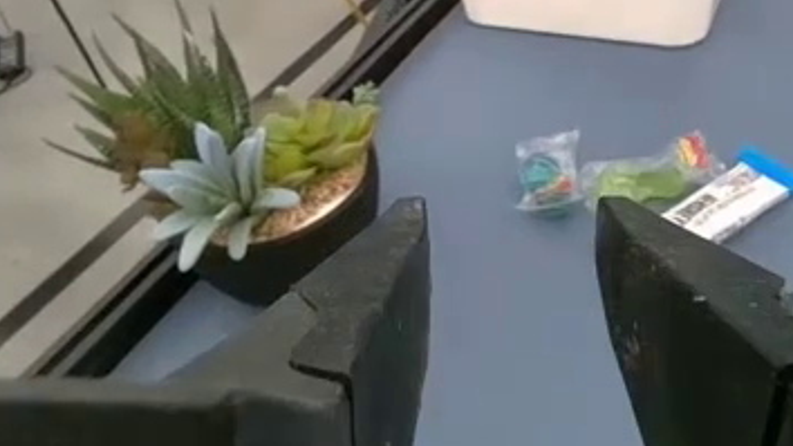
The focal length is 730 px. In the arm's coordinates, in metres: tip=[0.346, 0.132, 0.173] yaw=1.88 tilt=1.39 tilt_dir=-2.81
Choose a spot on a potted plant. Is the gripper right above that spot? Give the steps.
Potted plant: pixel (260, 178)
Spot straight below the gripper: below the image
Offset right in the image: about -0.098 m
Offset up in the image: about 0.152 m
Image right, in the arm's axes = (cos(yaw), sin(yaw)) = (cos(1.88), sin(1.88)) = (-0.304, 0.953)
Image up, in the arm's axes = (-sin(yaw), cos(yaw)) = (-0.953, -0.304)
Move = offset right * image right + offset up * image up = -0.098 * (-0.304, 0.953) + 0.152 * (-0.953, -0.304) = (-0.115, -0.140) m
New position = tip + move = (0.346, 0.132) + (-0.115, -0.140) = (0.231, -0.008) m
Length of the move = sqrt((-0.115)^2 + (-0.140)^2) = 0.181 m
Lined up (within 0.02 m)? 0.181 >= 0.02, so no
